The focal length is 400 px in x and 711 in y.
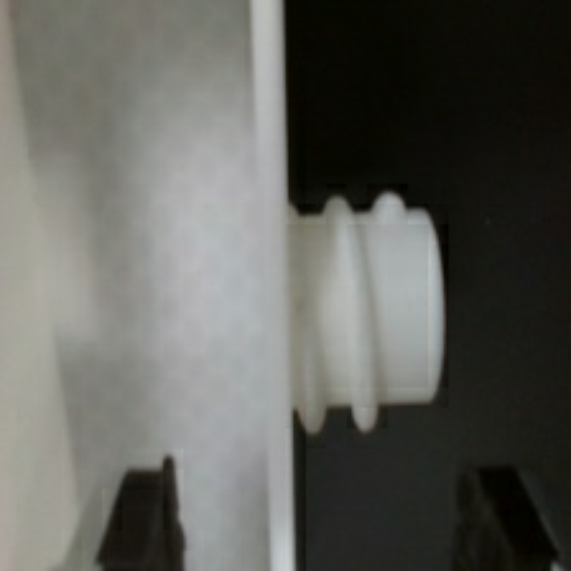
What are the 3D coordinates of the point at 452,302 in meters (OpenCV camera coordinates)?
(0.044, 0.003, 0.108)

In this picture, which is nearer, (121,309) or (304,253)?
(304,253)

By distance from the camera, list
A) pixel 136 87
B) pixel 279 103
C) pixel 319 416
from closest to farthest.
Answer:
pixel 279 103
pixel 319 416
pixel 136 87

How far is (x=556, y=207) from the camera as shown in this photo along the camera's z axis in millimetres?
103

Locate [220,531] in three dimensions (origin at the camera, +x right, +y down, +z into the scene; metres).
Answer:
(-0.021, 0.042, 0.121)

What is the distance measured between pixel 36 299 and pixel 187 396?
41mm

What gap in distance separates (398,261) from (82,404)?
9.0 centimetres

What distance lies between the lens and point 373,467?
11.7 centimetres

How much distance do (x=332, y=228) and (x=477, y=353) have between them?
2.37 inches

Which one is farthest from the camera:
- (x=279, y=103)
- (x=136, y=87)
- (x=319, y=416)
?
(x=136, y=87)

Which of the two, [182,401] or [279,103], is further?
[182,401]

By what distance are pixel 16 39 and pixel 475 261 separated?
4.62 inches

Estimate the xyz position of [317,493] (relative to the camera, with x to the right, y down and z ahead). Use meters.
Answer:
(0.008, 0.035, 0.119)

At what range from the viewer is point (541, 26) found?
0.095 m

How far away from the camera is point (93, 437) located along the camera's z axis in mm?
115

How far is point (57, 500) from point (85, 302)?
3.4 centimetres

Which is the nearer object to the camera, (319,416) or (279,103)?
(279,103)

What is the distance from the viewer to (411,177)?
0.102 m

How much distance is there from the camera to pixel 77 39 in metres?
0.095

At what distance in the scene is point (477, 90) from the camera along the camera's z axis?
98 millimetres

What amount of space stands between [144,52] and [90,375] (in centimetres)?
5.2

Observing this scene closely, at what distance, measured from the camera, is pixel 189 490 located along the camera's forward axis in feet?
0.389

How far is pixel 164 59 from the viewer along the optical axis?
3.78 inches
